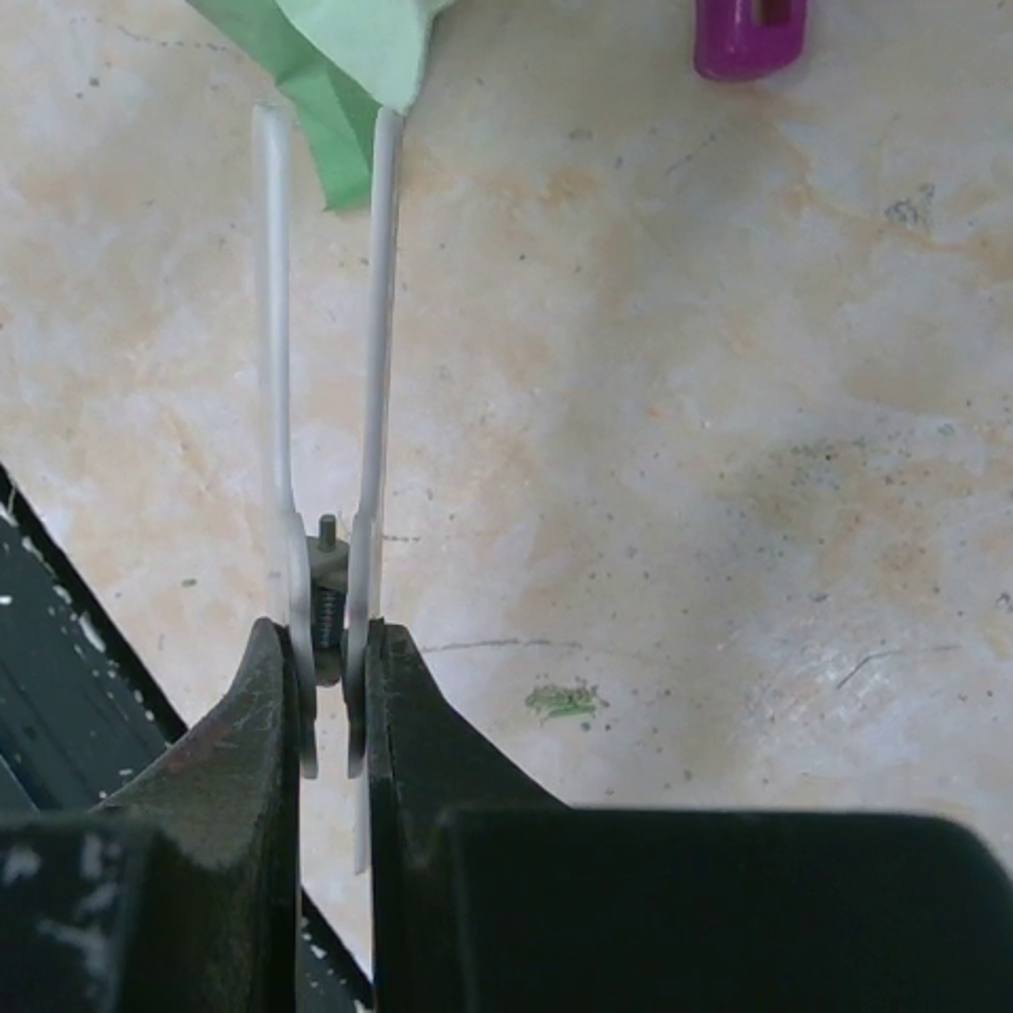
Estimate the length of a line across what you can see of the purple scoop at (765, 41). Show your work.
Actual size ≈ 2.5 cm
Edges: (697, 41), (803, 41)
Size in the image = 803 - 697 = 106 px
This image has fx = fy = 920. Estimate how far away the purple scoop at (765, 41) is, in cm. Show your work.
Depth = focal length * actual size / size in the image = 920 * 2.5 / 106 = 21.7 cm
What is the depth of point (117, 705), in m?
0.32
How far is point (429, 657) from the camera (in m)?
0.28
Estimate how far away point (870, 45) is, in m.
0.23
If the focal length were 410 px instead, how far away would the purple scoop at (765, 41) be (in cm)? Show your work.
Depth = focal length * actual size / size in the image = 410 * 2.5 / 106 = 9.7 cm
